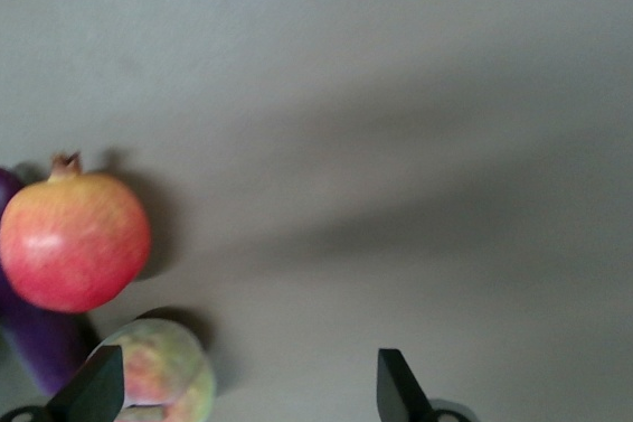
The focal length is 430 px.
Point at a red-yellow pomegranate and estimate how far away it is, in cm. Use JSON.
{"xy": [74, 232], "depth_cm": 20.4}
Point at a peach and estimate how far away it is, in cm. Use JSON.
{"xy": [169, 377], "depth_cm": 23.6}
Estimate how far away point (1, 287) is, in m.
0.247
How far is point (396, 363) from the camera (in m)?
0.134
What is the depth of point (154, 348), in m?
0.240
